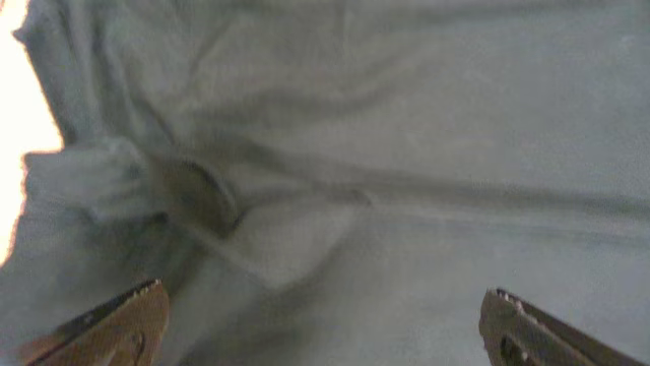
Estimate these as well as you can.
**Any idea how far pixel (x=630, y=226) is from pixel (x=242, y=210)? Give it in cm. Number only.**
29.6

**Depth of pixel (x=122, y=271) from the viewer? Give it in cm. Number only.**
20.0

**Quick one: pixel (x=630, y=226) nearer the lens than pixel (x=242, y=210)? Answer yes or no.**
no

**what depth is pixel (x=502, y=93) at
Give it in cm. Number only.**
24.1

